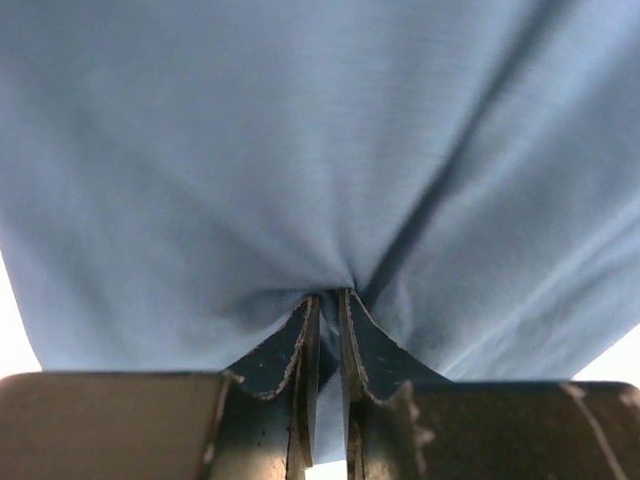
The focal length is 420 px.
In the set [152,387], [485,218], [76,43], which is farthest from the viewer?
[485,218]

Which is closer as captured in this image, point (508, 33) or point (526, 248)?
point (508, 33)

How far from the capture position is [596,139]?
12.0 cm

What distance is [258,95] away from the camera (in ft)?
0.36

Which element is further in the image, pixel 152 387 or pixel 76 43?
pixel 76 43

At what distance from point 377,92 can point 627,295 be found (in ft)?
0.42

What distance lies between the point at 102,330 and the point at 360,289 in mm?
100

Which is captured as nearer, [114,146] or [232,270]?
[114,146]

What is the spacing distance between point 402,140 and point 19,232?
124 mm

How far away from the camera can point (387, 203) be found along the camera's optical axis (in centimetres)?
12.9

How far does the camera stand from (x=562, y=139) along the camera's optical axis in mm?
121

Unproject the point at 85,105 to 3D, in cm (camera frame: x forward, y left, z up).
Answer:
(11.3, 6.3, 3.6)

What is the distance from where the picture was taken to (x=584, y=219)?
0.434 feet

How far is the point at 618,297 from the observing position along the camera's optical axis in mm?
157

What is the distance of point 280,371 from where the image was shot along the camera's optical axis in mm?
78

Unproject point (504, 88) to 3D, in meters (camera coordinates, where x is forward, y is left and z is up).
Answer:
(0.111, -0.050, 0.041)

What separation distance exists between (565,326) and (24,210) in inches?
7.88

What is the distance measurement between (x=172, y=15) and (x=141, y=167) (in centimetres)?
4.4

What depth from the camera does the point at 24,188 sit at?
0.415 feet

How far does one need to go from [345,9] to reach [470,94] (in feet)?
0.13

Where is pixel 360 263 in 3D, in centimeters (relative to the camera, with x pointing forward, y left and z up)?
(14.0, -1.4, -0.8)

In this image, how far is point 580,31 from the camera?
10.3 centimetres

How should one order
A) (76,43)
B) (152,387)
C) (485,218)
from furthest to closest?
1. (485,218)
2. (76,43)
3. (152,387)
